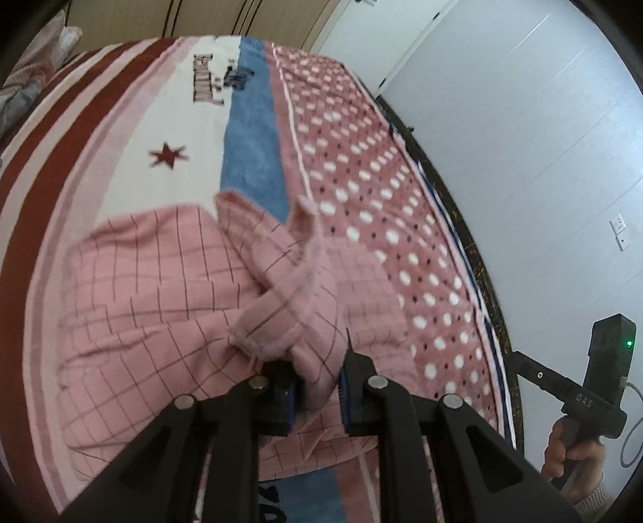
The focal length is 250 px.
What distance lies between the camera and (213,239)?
0.17m

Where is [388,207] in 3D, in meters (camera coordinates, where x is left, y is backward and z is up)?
(-0.102, -0.350, 0.094)

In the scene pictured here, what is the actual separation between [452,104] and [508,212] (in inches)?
37.24

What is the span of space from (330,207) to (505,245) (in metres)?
1.48

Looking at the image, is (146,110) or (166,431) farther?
(146,110)

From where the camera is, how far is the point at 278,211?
10.32 inches

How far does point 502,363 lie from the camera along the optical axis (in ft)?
1.10

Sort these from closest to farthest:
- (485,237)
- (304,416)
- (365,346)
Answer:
(304,416)
(365,346)
(485,237)

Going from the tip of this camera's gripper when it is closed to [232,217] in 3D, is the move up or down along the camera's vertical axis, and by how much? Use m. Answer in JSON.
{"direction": "up", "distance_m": 0.077}

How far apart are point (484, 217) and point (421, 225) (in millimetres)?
1369

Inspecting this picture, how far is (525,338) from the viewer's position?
1.09 metres

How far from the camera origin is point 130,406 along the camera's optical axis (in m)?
0.09

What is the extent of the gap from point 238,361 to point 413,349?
201 mm

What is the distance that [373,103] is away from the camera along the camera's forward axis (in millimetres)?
562

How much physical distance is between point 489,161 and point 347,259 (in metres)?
1.64

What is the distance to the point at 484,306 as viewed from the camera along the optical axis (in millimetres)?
380

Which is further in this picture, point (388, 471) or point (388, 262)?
point (388, 262)

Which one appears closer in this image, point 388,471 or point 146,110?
point 388,471

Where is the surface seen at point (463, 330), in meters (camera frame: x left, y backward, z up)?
(-0.208, -0.306, -0.086)

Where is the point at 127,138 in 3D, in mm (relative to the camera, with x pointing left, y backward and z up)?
(254, -216, 174)

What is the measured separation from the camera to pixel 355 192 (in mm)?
336

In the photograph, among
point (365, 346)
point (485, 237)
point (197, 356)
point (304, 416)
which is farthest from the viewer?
point (485, 237)

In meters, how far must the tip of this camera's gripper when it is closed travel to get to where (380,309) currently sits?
0.10

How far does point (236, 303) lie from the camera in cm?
15.3

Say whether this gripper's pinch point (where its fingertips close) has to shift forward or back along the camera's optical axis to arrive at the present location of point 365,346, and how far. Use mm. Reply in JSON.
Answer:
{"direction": "forward", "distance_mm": 57}

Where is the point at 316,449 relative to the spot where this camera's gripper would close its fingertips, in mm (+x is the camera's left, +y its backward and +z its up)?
(3, -18, -98)

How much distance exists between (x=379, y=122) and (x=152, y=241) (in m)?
0.54
